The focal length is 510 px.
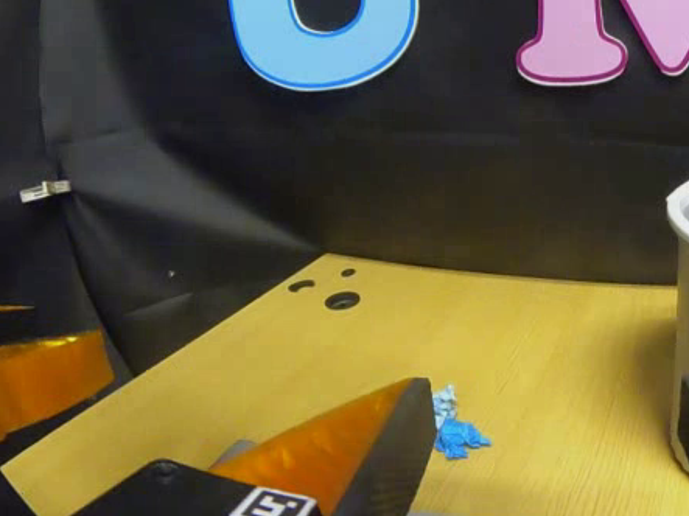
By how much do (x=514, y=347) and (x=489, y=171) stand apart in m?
0.23

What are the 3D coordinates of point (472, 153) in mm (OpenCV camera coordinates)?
(142, -134, 535)

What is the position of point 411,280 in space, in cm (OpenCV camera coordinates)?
(9.9, 3.8, 74.5)

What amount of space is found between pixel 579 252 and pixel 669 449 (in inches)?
11.60

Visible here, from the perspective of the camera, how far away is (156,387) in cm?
59.0

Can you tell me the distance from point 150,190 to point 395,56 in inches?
20.80

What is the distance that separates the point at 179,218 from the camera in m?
0.84

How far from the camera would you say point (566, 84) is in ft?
1.38

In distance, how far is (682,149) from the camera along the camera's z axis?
391mm

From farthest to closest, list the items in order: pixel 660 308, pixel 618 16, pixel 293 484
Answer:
pixel 660 308 → pixel 618 16 → pixel 293 484

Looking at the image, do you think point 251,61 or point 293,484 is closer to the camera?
point 293,484

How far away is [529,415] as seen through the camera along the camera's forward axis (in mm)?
434

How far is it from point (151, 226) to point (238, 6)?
0.44m

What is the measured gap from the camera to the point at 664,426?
1.181 ft

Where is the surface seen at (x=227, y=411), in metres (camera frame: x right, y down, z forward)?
(-0.145, 0.194, 0.532)

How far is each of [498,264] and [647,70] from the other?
13.82 inches

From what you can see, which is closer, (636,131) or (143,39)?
(636,131)

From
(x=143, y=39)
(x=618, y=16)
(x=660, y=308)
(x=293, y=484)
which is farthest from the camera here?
(x=143, y=39)

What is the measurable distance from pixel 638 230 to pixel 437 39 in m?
0.33

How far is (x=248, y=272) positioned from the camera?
87.0 centimetres

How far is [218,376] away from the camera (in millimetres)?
595

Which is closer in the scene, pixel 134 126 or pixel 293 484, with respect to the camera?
pixel 293 484

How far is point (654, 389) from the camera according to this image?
0.41 meters
